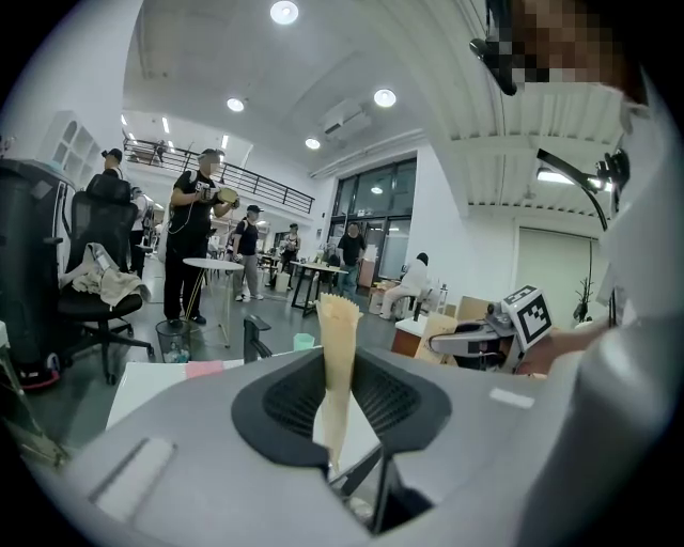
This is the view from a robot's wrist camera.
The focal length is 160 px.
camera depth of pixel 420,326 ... 1.20 m
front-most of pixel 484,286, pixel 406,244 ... Pixel 484,286
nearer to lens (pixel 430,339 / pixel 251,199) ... Pixel 430,339
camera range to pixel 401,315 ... 2.61 m
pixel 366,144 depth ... 4.82 m
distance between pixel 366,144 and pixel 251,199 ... 4.59 m
